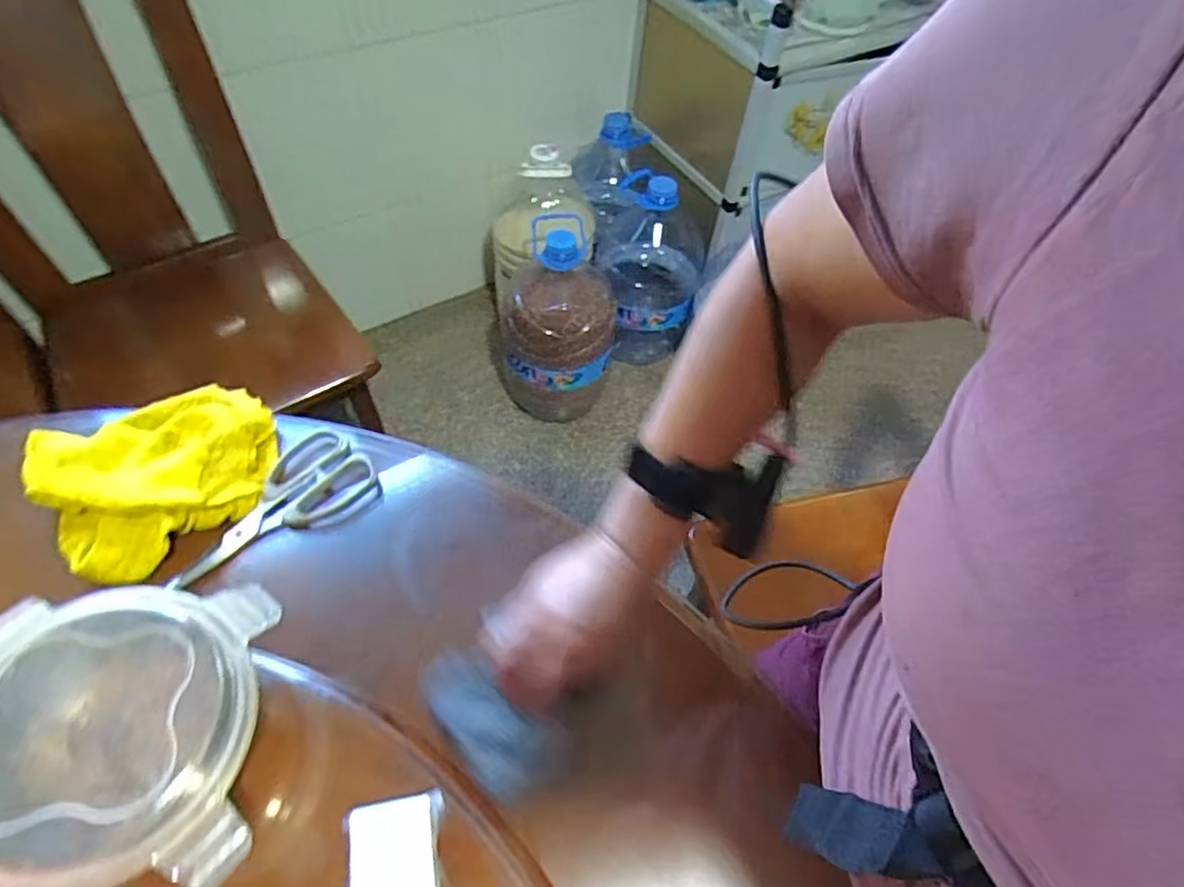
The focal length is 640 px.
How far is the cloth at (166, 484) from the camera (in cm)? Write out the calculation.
Edges: (23, 492), (277, 428)
Physical size ~ 21.3 cm
Size in the image = sqrt((277 - 23)**2 + (492 - 428)**2) = 262 px
Distance = focal length * physical size / size in the image = 640 * 21.3 / 262 = 52.0 cm
